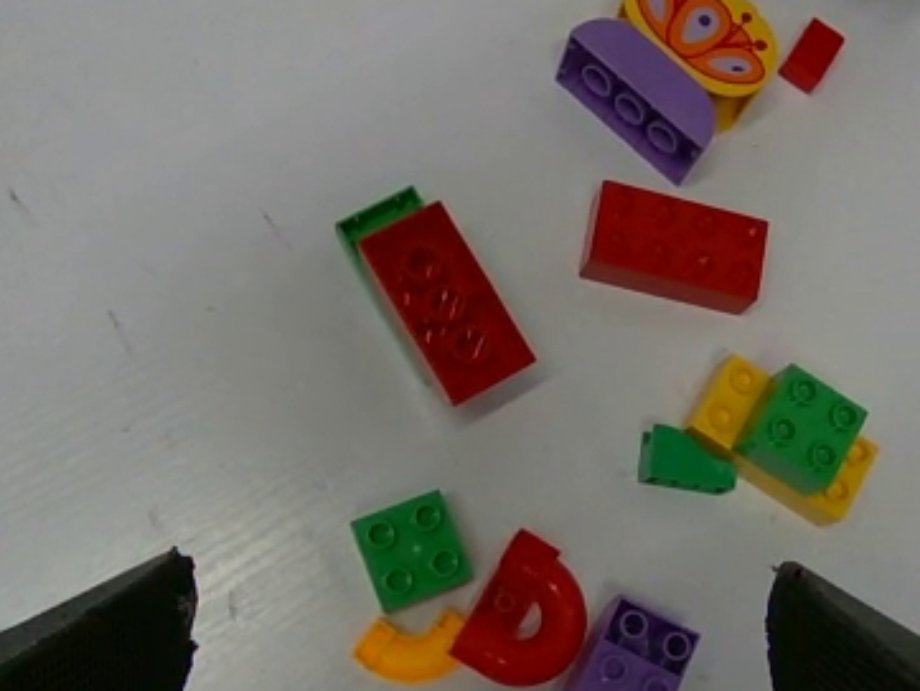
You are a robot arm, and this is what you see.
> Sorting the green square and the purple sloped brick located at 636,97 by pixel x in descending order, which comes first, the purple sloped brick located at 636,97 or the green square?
The purple sloped brick.
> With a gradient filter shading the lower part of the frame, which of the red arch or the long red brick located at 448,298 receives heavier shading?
The red arch.
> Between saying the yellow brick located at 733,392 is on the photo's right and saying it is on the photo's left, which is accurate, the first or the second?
The first.
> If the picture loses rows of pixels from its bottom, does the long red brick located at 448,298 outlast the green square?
Yes.
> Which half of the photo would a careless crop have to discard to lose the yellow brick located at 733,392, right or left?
Right.
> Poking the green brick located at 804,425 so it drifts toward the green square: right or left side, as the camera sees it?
Right.
